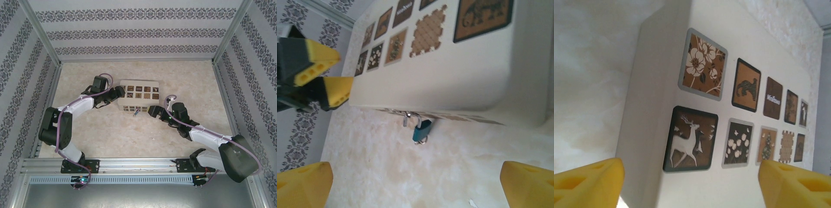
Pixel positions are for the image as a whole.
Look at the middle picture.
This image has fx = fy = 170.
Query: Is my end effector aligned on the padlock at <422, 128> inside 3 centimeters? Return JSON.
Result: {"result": false}
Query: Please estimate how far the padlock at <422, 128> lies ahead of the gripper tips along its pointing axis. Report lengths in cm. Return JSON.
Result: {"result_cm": 11.2}
